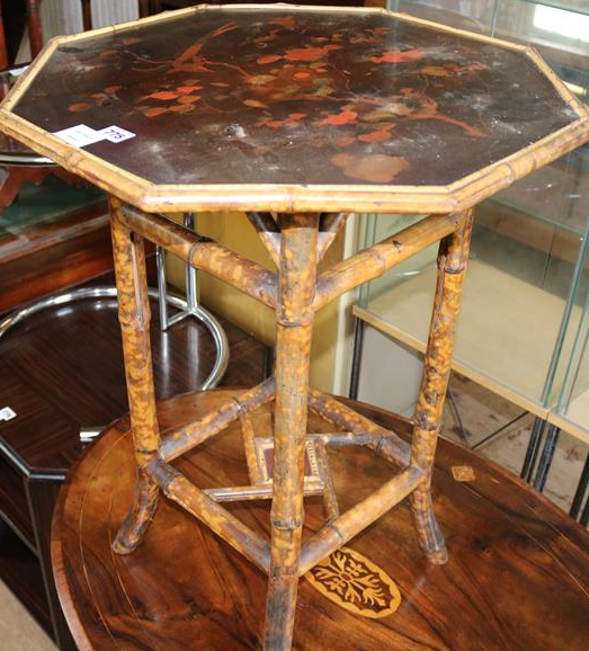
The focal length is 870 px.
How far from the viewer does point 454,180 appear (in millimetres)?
769

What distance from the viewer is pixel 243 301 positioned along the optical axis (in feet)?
7.39

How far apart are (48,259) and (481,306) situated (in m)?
1.08

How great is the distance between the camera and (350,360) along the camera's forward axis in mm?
2133

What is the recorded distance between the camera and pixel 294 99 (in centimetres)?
95

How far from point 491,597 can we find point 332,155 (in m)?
0.67

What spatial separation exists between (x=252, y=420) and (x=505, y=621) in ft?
1.74

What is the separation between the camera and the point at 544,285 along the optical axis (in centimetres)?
176

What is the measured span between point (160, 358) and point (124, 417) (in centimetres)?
57

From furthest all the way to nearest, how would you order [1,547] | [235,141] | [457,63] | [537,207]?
1. [1,547]
2. [537,207]
3. [457,63]
4. [235,141]

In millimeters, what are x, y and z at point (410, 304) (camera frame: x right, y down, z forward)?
(259, -46, 1949)

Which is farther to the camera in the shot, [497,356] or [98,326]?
[98,326]

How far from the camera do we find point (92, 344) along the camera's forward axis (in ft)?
6.73

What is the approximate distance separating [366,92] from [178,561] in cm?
68

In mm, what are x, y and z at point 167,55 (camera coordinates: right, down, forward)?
(-159, -336, 1089)

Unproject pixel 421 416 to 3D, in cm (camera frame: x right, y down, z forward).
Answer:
(17, 12, 117)

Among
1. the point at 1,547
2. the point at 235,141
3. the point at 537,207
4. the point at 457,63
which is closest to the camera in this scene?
the point at 235,141

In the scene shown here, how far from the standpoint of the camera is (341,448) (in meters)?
1.41

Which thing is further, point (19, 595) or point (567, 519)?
point (19, 595)

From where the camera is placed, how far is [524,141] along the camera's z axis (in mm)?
864

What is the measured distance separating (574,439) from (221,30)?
1780 mm

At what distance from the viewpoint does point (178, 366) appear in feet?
6.59
